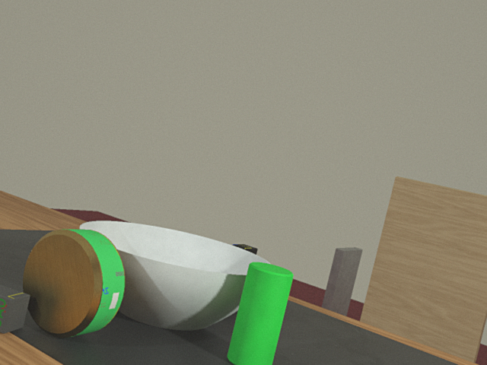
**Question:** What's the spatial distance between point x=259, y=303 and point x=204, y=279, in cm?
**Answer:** 5.2

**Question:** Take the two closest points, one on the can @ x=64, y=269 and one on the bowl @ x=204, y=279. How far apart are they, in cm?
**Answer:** 1.7

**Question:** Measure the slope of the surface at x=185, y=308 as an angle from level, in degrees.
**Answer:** 51

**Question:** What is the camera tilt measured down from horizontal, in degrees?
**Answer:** 2

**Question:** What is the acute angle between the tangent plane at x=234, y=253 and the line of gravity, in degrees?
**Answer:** 11

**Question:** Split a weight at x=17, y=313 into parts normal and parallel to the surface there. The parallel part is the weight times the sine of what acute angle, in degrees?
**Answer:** 90

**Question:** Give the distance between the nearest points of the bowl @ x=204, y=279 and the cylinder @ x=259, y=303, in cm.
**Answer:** 0.6

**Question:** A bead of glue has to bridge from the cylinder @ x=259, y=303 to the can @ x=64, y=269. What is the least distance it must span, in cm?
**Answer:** 10.0

